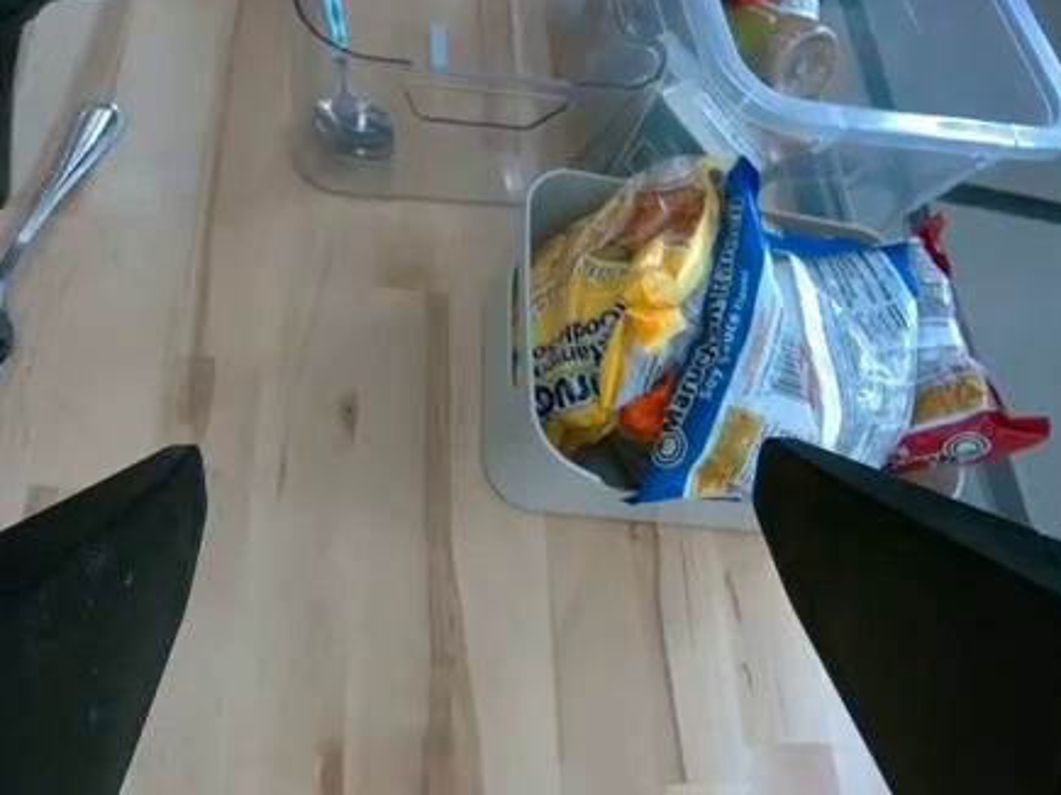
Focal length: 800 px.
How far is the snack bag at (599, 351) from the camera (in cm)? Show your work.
True span ~ 11.6 cm
Opposite edges: (577, 447), (640, 177)
Span in pixels = sqrt((640 - 577)**2 + (447 - 177)**2) = 277 px
Depth = focal length * true span / span in pixels = 800 * 11.6 / 277 = 33.5 cm
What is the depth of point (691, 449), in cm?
29.6
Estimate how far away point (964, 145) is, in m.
0.322
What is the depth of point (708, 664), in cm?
35.5
